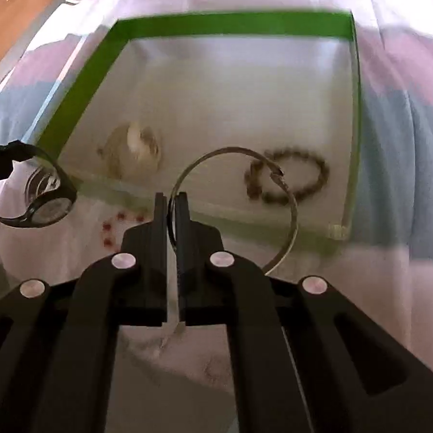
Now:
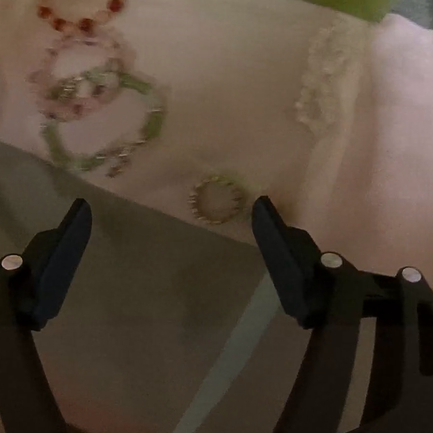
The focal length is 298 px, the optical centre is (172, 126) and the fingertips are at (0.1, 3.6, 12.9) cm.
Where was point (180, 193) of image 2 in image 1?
[197, 364]
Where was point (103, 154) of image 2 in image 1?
[150, 342]
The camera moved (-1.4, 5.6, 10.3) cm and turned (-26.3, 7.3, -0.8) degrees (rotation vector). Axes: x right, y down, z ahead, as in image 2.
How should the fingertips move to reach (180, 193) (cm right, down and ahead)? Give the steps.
In image 1: (197, 364)
Lens distortion: too large to triangulate
Estimated depth ≈ 13.0 cm
Right of the camera = (x - centre x) × depth / focal length = (180 - 172) × 13.0 / 298 = 0.3 cm
Down from the camera = (y - centre y) × depth / focal length = (193 - 126) × 13.0 / 298 = 2.9 cm
From the fingertips = (right, down, depth) - fingertips = (0.3, 2.9, 13.0) - (0.1, 3.6, 12.9) = (0.2, -0.7, 0.1) cm
If I closed now, would that point be between the fingertips? yes
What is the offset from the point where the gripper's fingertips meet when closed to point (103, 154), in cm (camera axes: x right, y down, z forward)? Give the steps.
In image 1: (150, 342)
Lens distortion: too large to triangulate
Estimated depth ≈ 14.2 cm
Right of the camera = (x - centre x) × depth / focal length = (103 - 172) × 14.2 / 298 = -3.3 cm
Down from the camera = (y - centre y) × depth / focal length = (154 - 126) × 14.2 / 298 = 1.3 cm
From the fingertips = (right, down, depth) - fingertips = (-3.3, 1.3, 14.2) - (0.1, 3.6, 12.9) = (-3.4, -2.3, 1.3) cm
If I closed now, would that point be between the fingertips? no
